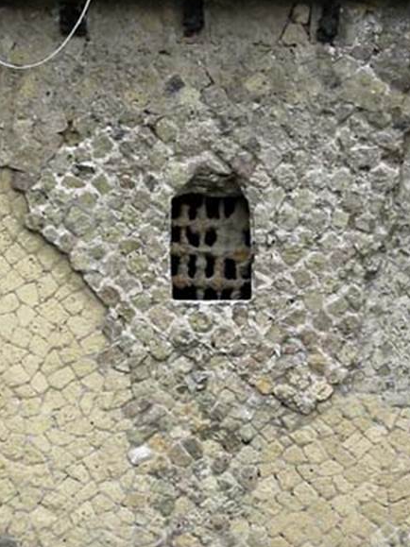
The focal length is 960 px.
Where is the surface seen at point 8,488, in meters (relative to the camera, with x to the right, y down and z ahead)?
(-1.24, 1.36, 6.03)

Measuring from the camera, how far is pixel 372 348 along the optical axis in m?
5.93

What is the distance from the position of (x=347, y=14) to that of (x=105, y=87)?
1.51 metres

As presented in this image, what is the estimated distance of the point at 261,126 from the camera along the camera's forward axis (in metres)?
5.85

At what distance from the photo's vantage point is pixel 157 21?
584 centimetres

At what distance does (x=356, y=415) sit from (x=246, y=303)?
98 cm

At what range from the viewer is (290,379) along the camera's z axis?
19.4 ft

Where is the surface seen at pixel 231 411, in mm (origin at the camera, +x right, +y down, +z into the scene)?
(167, 857, 5948)

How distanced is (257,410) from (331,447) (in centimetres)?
51

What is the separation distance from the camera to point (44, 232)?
592 centimetres

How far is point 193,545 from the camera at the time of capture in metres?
5.98

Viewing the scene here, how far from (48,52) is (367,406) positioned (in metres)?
2.91

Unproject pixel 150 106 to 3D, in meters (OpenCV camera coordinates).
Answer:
(-0.33, -1.01, 5.86)

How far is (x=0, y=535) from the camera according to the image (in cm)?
604

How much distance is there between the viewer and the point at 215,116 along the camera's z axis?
5.85 m

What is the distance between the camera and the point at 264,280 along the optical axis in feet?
19.4

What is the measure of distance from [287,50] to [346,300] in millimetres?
1553

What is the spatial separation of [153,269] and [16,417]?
1.27 meters
